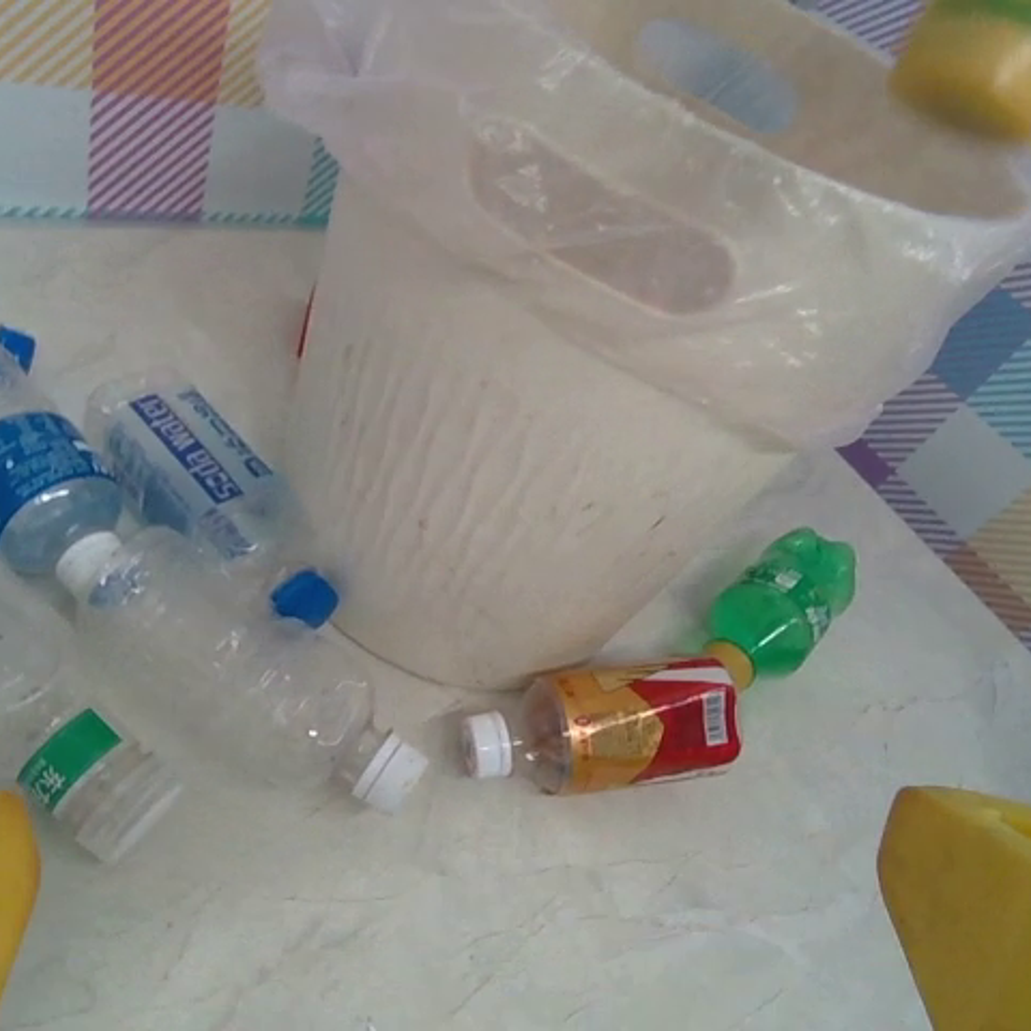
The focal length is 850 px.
Input: If this photo were rotated 90 degrees clockwise, would the green bottle seen at (793,591) end up nearer the top or bottom? Format: JSON
Output: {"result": "bottom"}
Input: If the green bottle seen at (793,591) were nudged away from the picture's centre line, which way would it travel, right or left? Format: JSON
Output: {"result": "right"}
